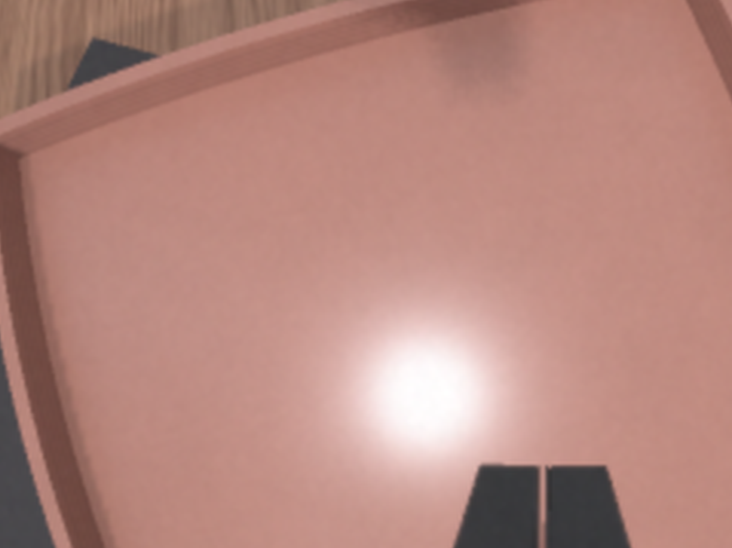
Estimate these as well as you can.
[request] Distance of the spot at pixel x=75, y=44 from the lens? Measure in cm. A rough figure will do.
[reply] That's 24 centimetres.
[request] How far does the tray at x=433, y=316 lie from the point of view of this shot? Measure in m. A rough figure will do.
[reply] 0.21 metres.
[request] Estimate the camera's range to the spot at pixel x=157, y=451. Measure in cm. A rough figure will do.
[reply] I'd estimate 21 centimetres.
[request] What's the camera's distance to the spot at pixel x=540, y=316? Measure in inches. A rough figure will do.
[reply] I'd say 8 inches.
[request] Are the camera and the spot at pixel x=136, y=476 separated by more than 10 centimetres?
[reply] yes
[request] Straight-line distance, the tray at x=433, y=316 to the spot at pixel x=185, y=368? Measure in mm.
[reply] 80 millimetres or so.
